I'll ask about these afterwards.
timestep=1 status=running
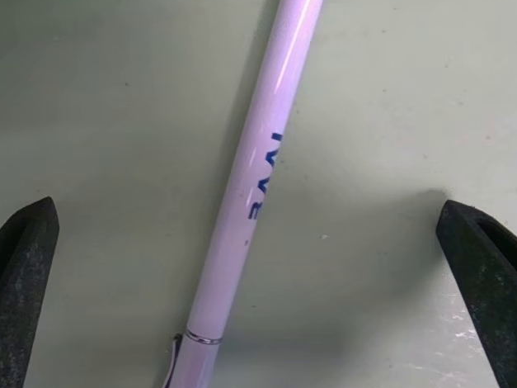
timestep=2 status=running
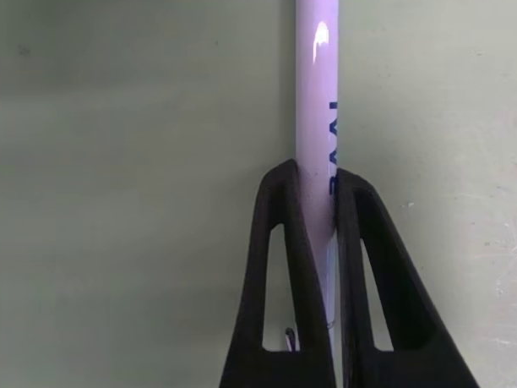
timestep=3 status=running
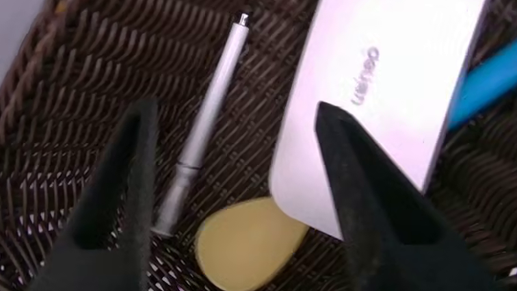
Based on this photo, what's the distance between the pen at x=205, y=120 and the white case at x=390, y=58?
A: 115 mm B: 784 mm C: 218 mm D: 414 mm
A: 115 mm
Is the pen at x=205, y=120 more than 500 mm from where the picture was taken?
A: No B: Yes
A: No
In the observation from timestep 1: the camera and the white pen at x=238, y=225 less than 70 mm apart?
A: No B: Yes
A: No
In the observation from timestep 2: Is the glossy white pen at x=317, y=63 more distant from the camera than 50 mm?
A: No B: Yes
B: Yes
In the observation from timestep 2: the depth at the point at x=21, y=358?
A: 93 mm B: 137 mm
B: 137 mm
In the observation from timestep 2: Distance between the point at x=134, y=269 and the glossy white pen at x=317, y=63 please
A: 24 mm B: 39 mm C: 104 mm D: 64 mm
D: 64 mm
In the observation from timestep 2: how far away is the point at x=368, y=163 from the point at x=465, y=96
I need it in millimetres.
25 mm
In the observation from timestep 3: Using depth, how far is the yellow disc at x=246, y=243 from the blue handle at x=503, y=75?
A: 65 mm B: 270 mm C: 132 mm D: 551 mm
C: 132 mm
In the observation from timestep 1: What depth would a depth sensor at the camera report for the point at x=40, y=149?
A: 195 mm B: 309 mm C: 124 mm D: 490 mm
C: 124 mm
